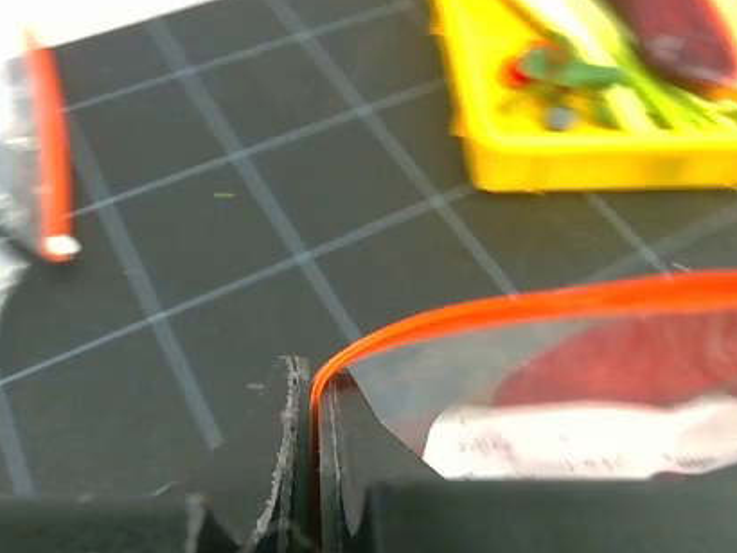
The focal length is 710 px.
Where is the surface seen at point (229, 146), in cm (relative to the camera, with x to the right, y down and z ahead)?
(-10.6, -9.8, 53.2)

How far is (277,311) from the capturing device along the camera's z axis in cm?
44.8

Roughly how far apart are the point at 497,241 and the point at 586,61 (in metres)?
0.188

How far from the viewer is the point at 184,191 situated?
50.2 cm

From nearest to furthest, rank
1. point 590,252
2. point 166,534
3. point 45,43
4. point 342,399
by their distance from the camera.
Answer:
point 166,534 → point 342,399 → point 590,252 → point 45,43

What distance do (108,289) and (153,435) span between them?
0.358ft

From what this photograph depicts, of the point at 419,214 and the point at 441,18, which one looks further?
the point at 441,18

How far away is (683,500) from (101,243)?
1.569 ft

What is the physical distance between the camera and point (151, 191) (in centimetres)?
50.0

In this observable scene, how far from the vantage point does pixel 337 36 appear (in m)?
0.617

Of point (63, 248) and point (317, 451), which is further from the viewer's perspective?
point (63, 248)

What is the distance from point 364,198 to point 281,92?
0.427ft

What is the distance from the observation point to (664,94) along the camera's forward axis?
21.80 inches

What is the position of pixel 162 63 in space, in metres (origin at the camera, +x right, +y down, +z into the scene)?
(-0.172, -0.177, 0.583)

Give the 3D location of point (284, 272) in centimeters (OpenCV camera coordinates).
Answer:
(-5.6, -0.3, 46.6)

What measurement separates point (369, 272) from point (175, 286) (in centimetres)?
12.8

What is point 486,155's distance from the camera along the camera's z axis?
0.485 meters

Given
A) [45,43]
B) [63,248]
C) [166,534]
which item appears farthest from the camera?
[45,43]

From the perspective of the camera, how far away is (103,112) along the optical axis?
54.4 centimetres

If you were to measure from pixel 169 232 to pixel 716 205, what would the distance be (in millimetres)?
393

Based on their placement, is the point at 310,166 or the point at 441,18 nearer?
the point at 310,166

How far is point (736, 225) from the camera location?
517 millimetres

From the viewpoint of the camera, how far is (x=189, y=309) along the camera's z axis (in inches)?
17.49
